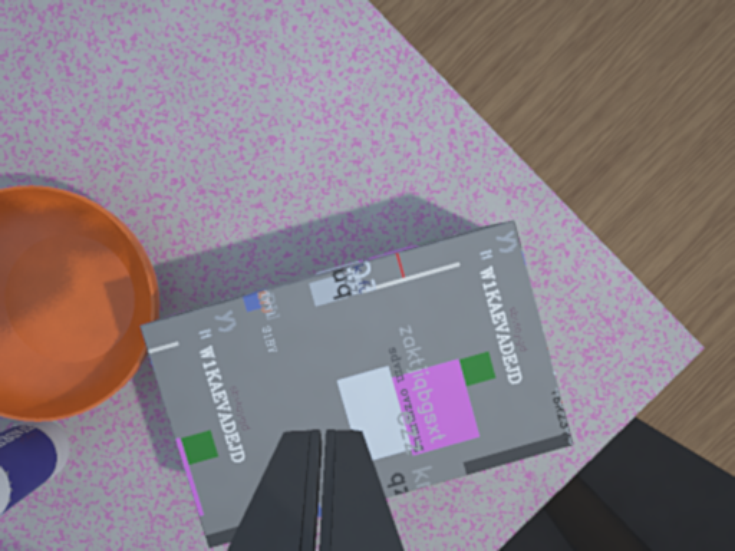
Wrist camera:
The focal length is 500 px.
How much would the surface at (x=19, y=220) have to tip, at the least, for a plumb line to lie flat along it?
Approx. 48 degrees

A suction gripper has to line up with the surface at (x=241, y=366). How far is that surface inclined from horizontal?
Approx. 0 degrees

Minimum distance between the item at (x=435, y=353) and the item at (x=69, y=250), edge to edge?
Approx. 5 millimeters

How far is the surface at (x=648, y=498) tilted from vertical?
Approx. 0 degrees

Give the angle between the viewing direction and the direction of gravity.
Approx. 3 degrees

